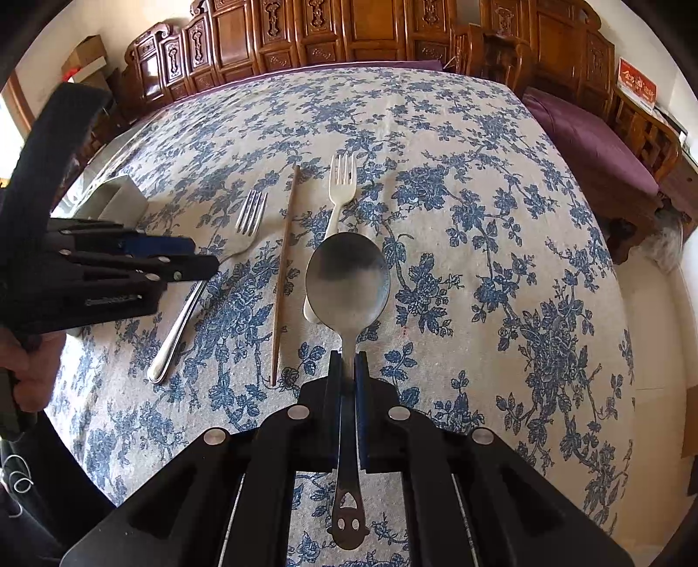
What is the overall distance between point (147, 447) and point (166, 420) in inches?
1.30

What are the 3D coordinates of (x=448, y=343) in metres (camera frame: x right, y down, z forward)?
(0.061, 0.029, 0.152)

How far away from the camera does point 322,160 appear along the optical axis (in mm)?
253

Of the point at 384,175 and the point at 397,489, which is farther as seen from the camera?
the point at 384,175

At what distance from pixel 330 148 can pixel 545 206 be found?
0.763 ft

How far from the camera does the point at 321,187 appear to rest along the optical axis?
23.1 centimetres

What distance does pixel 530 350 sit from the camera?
141 millimetres

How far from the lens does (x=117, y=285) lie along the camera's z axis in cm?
8.1

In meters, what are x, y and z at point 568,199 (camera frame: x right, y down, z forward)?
(0.236, -0.102, 0.201)

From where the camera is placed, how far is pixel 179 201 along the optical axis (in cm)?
25.8

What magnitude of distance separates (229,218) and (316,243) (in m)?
0.097

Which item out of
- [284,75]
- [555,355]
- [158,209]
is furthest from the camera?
[284,75]

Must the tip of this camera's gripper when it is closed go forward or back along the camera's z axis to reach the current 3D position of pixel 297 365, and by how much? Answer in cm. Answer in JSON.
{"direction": "forward", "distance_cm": 2.6}

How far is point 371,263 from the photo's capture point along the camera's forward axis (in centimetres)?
14.2

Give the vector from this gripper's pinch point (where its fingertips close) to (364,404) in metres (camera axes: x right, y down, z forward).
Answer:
(0.004, 0.001, -0.043)

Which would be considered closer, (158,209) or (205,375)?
(205,375)

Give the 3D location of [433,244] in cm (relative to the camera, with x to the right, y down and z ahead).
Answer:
(6.3, -3.6, 18.7)

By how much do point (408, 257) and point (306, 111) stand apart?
0.991ft

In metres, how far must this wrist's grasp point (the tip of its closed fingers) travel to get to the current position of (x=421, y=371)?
0.045

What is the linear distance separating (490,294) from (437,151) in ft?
0.566

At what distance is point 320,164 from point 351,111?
0.142 metres

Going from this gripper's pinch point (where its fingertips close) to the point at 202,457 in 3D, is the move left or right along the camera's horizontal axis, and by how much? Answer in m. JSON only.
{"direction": "left", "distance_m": 0.041}

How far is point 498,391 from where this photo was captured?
133 mm

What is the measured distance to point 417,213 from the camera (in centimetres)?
20.3

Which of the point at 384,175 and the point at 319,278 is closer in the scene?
the point at 319,278

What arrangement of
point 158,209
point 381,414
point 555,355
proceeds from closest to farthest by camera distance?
point 381,414 < point 555,355 < point 158,209

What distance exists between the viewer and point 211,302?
184mm
